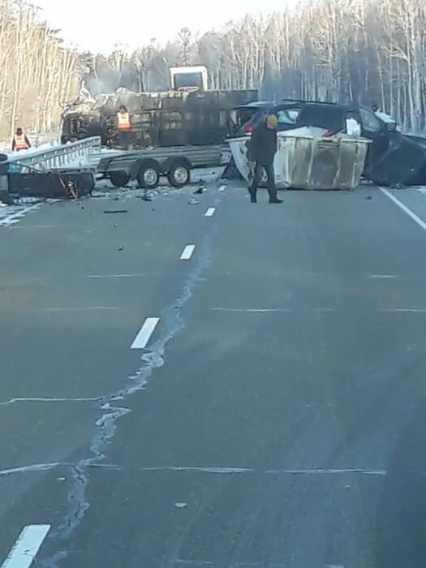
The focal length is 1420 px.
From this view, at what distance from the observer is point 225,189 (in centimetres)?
3511

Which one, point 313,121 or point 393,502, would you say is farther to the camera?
point 313,121

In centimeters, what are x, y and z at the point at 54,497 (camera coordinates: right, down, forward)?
(-83, 112, 743)

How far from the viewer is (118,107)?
179 feet

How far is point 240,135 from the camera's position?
35347 millimetres

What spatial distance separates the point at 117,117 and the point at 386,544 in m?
44.7

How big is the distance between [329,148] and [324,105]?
2101 mm

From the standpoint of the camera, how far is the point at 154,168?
117 ft

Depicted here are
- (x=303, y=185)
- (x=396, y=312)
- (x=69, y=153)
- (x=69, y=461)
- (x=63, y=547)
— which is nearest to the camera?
(x=63, y=547)

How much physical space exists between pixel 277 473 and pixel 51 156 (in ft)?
115

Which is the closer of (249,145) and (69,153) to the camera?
(249,145)

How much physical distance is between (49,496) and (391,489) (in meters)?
1.81

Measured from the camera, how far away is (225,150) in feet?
128

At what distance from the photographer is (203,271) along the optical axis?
1792cm

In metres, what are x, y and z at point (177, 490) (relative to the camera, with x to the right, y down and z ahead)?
(-0.19, 1.09, 7.52)

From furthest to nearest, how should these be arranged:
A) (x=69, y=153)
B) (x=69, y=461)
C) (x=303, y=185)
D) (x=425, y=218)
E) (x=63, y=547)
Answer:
1. (x=69, y=153)
2. (x=303, y=185)
3. (x=425, y=218)
4. (x=69, y=461)
5. (x=63, y=547)

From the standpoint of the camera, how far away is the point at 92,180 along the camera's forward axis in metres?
33.5

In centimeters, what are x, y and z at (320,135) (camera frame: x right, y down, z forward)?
(239, -331, 3166)

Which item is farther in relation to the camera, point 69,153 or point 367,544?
point 69,153

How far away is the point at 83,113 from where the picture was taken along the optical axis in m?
61.9

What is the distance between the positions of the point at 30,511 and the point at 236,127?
31118mm

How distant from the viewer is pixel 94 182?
34.6 metres

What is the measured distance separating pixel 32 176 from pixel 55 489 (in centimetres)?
2488
